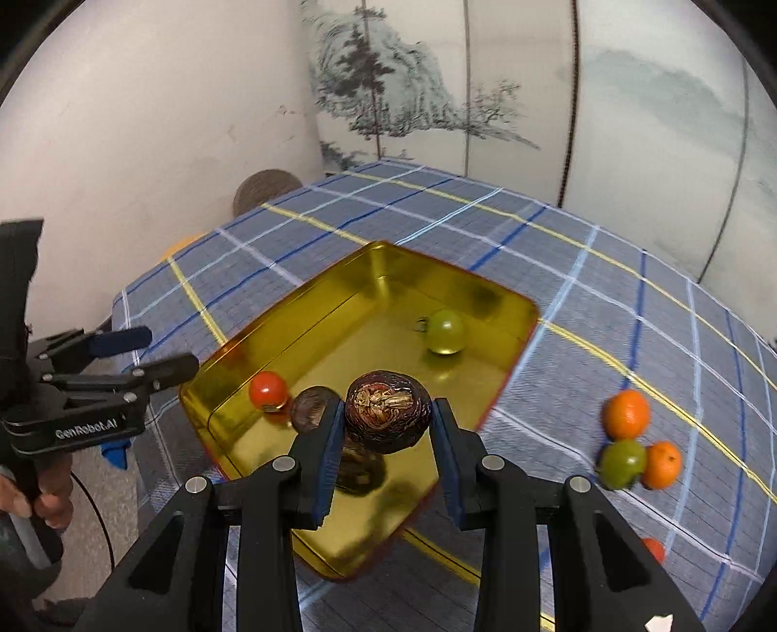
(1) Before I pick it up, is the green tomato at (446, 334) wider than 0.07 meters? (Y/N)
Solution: N
